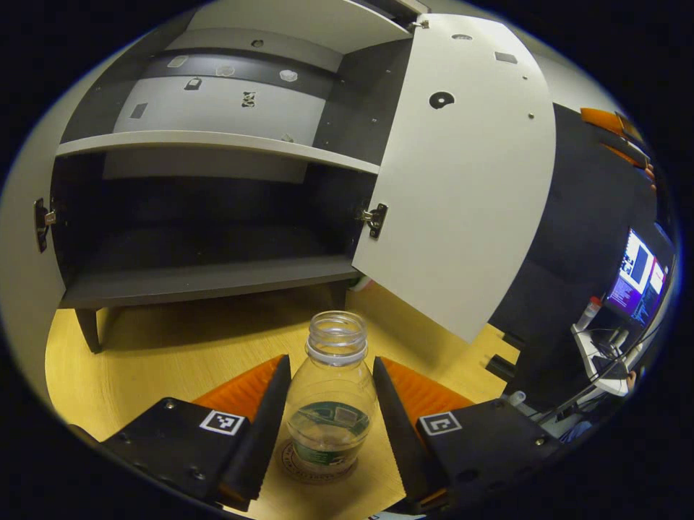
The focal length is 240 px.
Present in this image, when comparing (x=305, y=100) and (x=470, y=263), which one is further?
(x=305, y=100)

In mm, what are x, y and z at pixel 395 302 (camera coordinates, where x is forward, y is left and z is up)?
(501, -110, -107)

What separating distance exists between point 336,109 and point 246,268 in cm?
43.2

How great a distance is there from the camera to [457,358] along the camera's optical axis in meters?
0.357

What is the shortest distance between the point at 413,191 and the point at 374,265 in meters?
0.132

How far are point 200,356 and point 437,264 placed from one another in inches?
13.13

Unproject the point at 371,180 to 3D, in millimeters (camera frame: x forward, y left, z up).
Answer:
(344, -40, 142)

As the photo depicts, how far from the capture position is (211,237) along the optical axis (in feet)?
1.127

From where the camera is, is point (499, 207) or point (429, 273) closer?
point (499, 207)

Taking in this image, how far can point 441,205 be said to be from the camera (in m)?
0.254

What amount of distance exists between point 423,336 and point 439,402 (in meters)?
0.347

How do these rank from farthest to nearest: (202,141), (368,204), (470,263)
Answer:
(368,204) → (470,263) → (202,141)

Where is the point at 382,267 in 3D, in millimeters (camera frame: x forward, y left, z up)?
(325, -51, -12)

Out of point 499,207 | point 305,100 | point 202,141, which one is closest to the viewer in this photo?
point 202,141

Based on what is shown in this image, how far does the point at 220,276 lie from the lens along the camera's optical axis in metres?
0.247

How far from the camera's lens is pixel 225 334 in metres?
0.289

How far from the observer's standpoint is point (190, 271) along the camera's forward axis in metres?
0.235

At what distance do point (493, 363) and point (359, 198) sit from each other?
430 millimetres

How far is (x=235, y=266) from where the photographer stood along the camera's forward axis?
276mm

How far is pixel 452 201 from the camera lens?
24.3 centimetres

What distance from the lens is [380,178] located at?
12.67 inches

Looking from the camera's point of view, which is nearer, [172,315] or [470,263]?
[470,263]

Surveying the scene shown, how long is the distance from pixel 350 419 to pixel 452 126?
0.347 m
